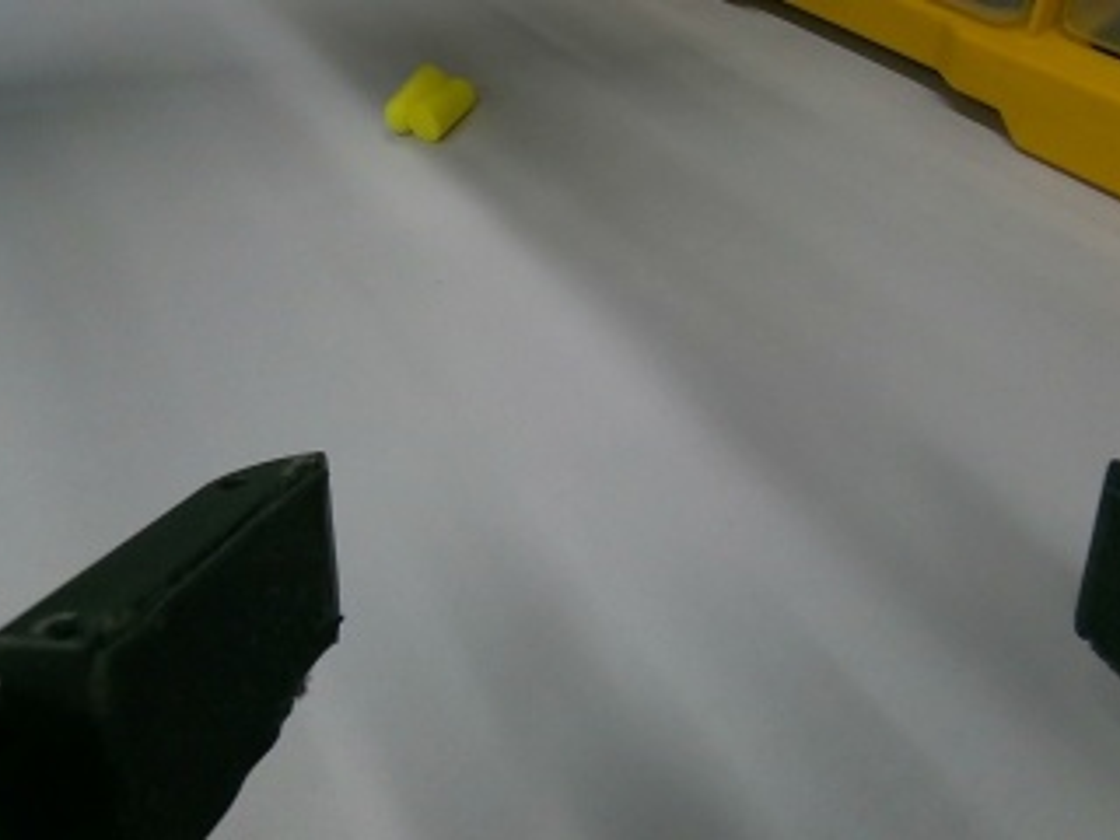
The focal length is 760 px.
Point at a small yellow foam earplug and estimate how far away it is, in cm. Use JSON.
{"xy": [432, 103], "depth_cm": 24.2}
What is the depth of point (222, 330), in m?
0.206
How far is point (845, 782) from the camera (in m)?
0.122
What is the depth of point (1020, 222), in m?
0.189
